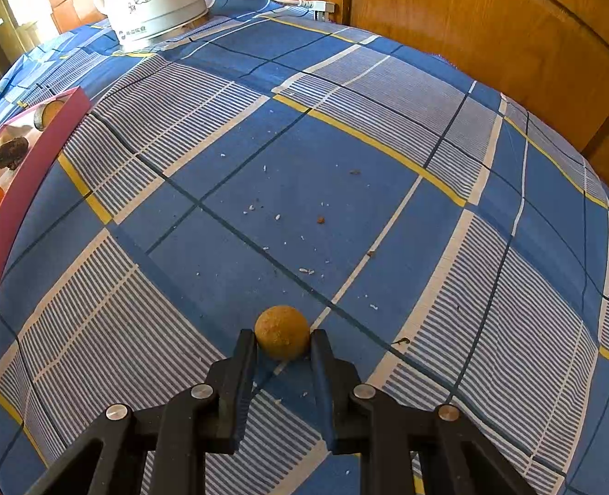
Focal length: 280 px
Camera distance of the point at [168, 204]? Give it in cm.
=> ~15.6 centimetres.
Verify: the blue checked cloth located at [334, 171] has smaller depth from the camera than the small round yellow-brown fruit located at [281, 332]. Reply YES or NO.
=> NO.
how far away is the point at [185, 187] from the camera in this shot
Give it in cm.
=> ~16.2 centimetres.
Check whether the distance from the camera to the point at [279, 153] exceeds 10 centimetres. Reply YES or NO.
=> YES.
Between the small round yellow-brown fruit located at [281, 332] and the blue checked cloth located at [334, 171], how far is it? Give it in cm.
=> ~10.5 centimetres.
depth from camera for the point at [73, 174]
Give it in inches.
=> ~6.0 inches.
